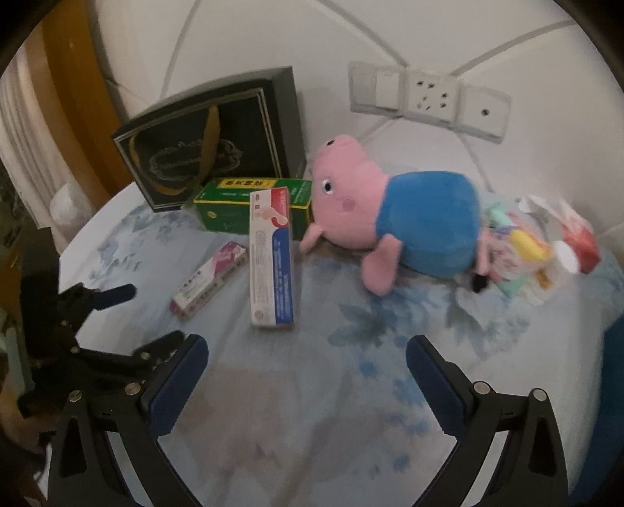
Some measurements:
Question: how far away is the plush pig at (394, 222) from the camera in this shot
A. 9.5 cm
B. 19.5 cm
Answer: B

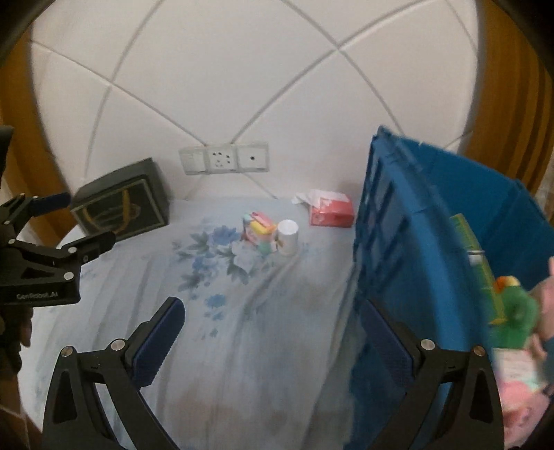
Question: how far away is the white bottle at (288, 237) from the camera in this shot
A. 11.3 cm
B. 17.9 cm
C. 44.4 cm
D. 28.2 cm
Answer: C

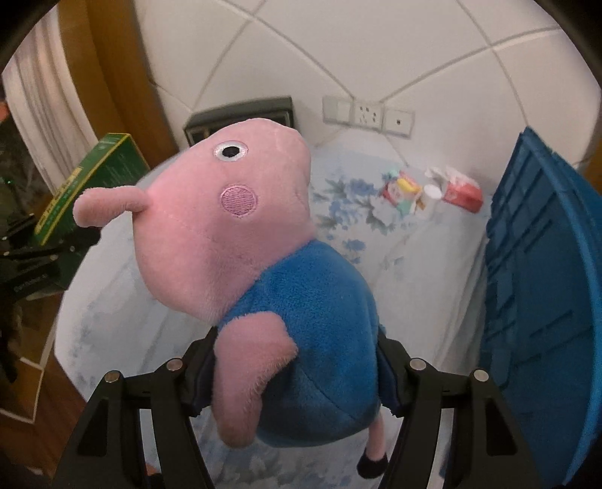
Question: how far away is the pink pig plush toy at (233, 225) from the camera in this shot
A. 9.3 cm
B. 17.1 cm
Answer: A

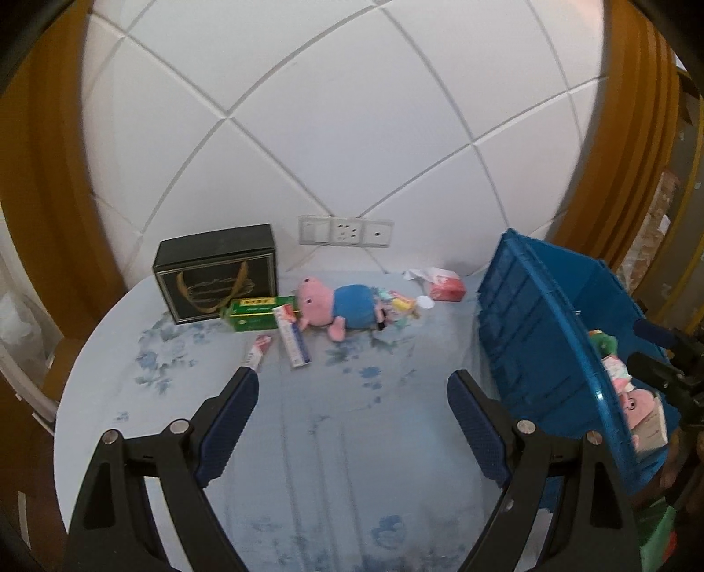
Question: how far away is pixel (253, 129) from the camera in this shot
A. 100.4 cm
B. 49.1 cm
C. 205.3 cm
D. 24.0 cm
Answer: B

